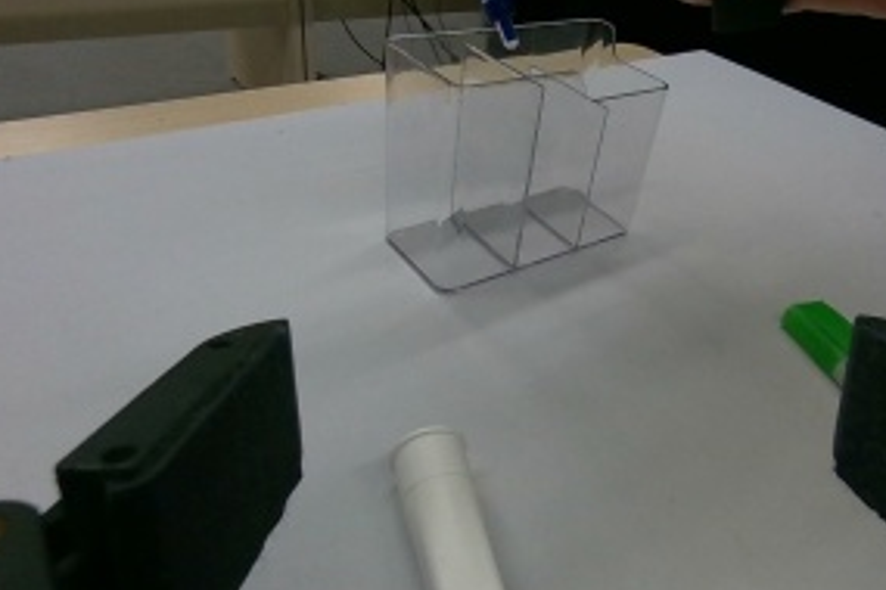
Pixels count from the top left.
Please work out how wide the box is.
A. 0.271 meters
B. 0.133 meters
B. 0.133 meters
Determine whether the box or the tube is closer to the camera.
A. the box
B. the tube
B. the tube
